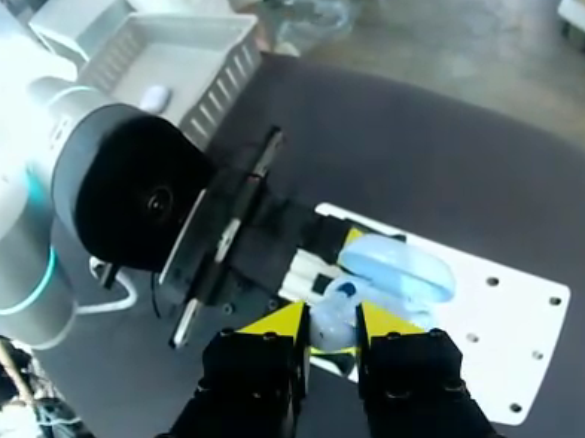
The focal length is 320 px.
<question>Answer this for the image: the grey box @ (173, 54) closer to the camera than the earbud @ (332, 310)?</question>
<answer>no</answer>
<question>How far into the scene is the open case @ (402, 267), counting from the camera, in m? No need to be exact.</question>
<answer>0.11</answer>
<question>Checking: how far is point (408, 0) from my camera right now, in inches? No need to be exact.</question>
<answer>50</answer>
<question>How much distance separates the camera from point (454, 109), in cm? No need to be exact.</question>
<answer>33</answer>
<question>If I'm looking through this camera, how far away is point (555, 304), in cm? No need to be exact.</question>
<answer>23</answer>
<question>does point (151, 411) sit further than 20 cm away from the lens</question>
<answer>yes</answer>
